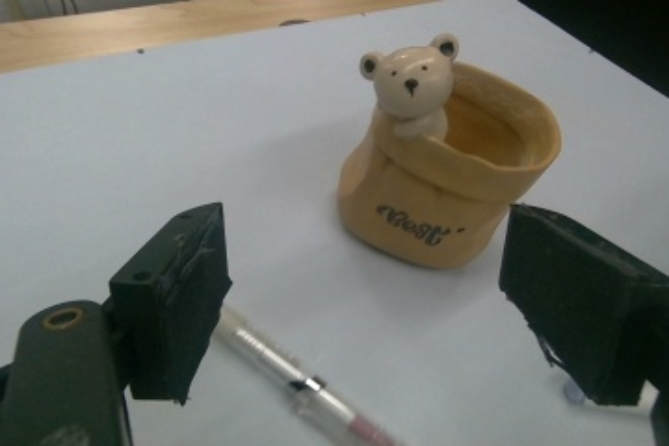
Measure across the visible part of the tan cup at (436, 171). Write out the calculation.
Actual size ≈ 9.9 cm
Endpoints: (377, 247), (507, 82)
Apparent size = √((507 - 377)² + (247 - 82)²) = 210 px
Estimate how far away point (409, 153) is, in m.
0.16
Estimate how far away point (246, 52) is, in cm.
30.7
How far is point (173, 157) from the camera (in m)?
0.23
